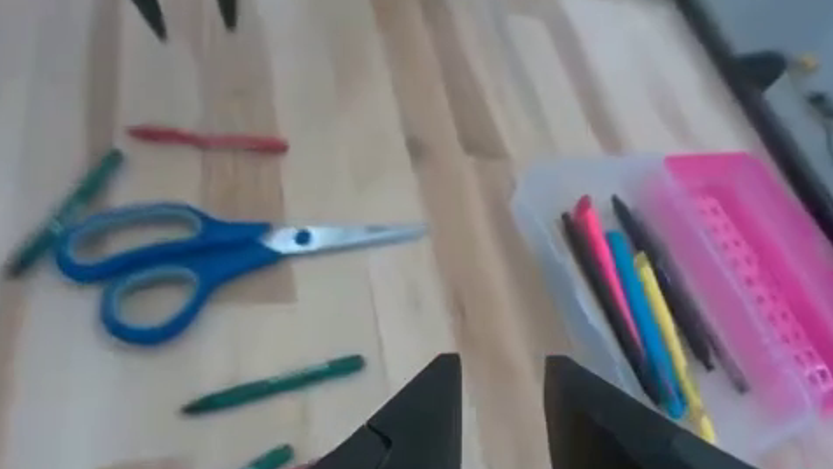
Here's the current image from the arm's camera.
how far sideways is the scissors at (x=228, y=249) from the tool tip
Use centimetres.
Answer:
Left: 12.8 centimetres
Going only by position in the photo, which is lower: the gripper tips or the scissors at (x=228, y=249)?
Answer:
The gripper tips
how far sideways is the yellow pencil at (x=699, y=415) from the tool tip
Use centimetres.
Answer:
Right: 14.2 centimetres
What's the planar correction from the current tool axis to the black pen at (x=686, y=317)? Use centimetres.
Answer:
Right: 15.0 centimetres, down: 10.5 centimetres
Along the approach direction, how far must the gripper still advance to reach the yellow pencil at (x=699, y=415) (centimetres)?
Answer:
20.1 centimetres
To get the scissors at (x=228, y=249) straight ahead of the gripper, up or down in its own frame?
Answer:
Down
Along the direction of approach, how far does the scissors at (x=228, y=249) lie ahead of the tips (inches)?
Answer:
7.4 inches
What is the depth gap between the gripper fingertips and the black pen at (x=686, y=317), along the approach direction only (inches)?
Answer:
10.1 inches
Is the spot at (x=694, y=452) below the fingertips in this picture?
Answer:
Yes
